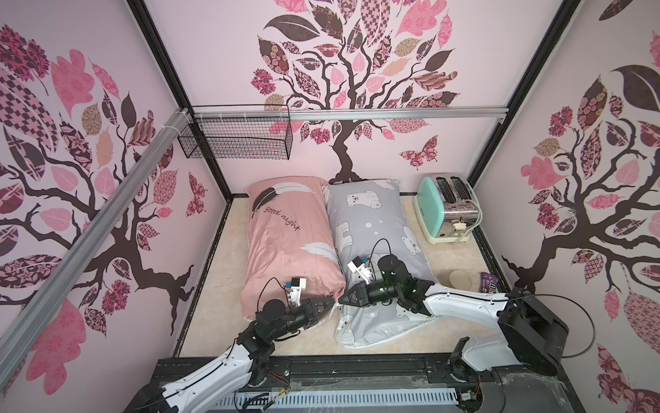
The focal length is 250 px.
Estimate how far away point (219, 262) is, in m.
1.01
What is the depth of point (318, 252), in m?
0.87
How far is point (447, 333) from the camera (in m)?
0.83
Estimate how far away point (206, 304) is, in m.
0.90
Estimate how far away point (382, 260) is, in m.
0.68
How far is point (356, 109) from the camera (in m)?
0.96
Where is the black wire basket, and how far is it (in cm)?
(240, 134), 97.8 cm
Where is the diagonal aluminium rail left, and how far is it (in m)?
(179, 121), 0.846 m
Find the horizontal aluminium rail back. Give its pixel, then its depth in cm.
(246, 114), 92.7 cm
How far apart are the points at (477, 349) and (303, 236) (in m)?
0.60
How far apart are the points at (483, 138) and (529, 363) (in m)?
0.92
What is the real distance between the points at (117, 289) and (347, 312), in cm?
64.2
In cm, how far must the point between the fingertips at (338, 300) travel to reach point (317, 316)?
8.6
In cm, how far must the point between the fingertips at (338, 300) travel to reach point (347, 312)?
9.8
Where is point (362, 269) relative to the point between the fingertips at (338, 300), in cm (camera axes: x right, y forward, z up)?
7.2, 0.3, 9.4
